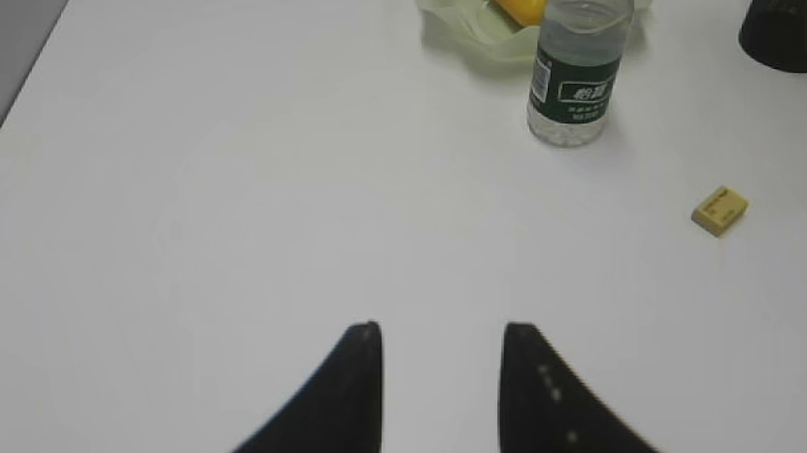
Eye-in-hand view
1. Check: the yellow eraser seen at (725, 205) lies to the left of the end effector?
Nope
2. Check: the bottle seen at (589, 9) lies to the left of the end effector?
Nope
3. Give the along-axis distance from the fingertip plane to the bottle seen at (589, 9). Measure in cm. Tell me briefly.
32.8 cm.
4. How much should the hand move up or down, in its own frame, to line up with the bottle seen at (589, 9)? Measure in cm. Tell me briefly.
3.7 cm up relative to the gripper axis.
5. What's the forward offset of the yellow eraser seen at (725, 205) from the fingertips along the tool axis? Measure in cm. Tell me briefly.
Looks like 30.8 cm.
